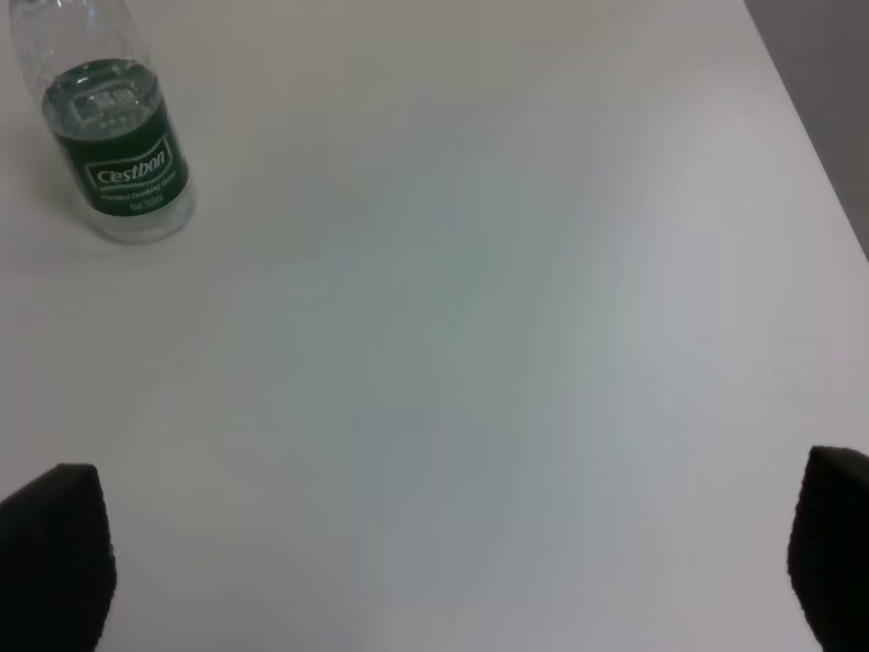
side shift to align with the bottle located at (79,48) (centimeters; use signs: + is right) ... -14
the bottle located at (79,48) vertical offset from gripper line, end-effector frame (centimeters; positive means down) ... -5
fingers to the bottle located at (79,48) forward along the gripper's pointing direction (centimeters) ... 25
